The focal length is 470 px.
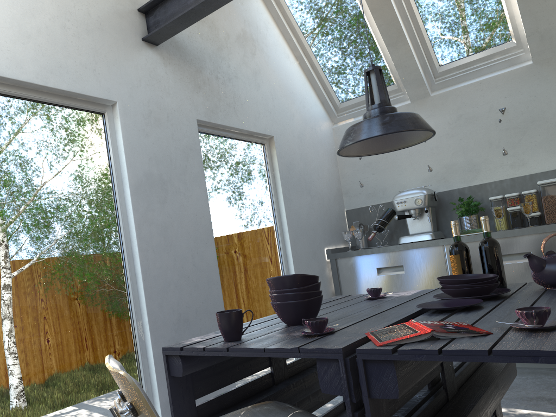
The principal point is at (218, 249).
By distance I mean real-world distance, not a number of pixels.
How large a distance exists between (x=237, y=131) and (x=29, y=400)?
2498 mm

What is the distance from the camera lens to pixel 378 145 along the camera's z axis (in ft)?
7.69

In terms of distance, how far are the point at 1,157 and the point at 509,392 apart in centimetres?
335

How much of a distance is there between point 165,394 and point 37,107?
1.75m

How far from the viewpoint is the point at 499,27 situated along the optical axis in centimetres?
388

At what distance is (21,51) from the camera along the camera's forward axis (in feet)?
7.86

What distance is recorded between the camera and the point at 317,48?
457 centimetres

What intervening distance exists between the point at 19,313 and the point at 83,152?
973mm

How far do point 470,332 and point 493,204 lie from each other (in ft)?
10.5

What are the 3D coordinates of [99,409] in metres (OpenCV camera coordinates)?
(-0.66, 0.86, 2.56)

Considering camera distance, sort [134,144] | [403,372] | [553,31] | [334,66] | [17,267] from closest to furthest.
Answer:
1. [403,372]
2. [17,267]
3. [134,144]
4. [553,31]
5. [334,66]

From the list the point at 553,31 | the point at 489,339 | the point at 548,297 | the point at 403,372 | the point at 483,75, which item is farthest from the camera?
the point at 483,75

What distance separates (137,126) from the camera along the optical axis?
292 cm

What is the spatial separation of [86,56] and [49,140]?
0.56 metres

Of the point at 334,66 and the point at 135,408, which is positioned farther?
the point at 334,66

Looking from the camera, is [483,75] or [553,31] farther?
[483,75]

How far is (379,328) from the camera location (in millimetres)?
1603

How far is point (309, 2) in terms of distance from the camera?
4.26 metres

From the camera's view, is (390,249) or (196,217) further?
(390,249)

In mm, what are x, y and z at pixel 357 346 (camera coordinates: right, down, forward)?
(413, 293, 1434)

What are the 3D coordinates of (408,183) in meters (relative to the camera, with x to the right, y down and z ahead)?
(1.82, -0.62, 4.54)

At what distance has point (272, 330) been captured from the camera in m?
1.88

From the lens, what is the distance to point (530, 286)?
7.15 ft
